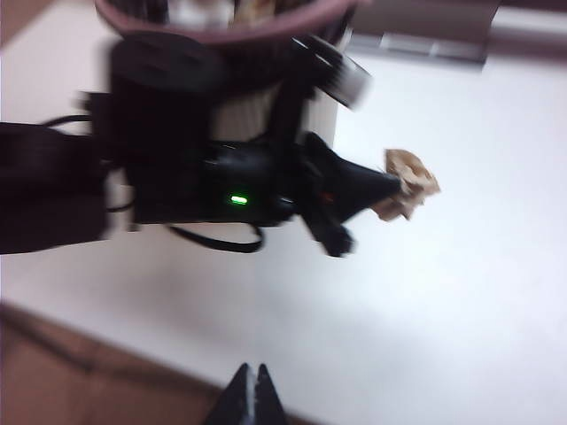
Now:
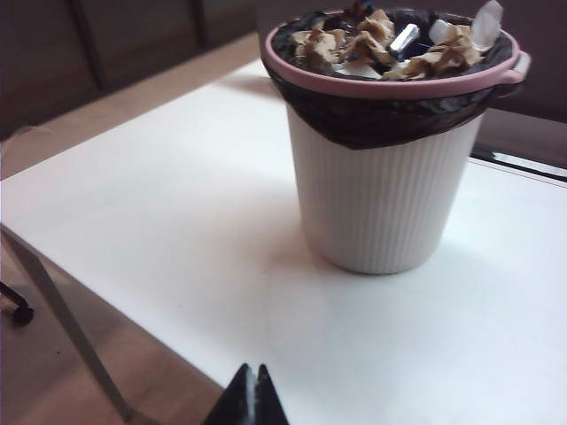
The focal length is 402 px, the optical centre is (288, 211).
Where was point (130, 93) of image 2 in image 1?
out of view
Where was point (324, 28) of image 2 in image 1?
out of view
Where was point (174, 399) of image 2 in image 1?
hidden
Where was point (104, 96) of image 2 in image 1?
out of view
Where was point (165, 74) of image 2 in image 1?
out of view
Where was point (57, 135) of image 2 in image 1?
out of view
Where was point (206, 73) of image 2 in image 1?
out of view
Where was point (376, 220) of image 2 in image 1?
hidden
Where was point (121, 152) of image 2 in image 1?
out of view
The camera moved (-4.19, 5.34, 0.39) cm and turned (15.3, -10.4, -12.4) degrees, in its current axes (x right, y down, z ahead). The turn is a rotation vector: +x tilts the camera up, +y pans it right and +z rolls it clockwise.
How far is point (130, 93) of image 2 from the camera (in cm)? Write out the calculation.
In image 1: out of view, so can't triangulate
Estimated depth: about 300.6 cm
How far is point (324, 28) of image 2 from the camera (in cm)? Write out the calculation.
In image 1: out of view, so can't triangulate
Estimated depth: about 47.2 cm
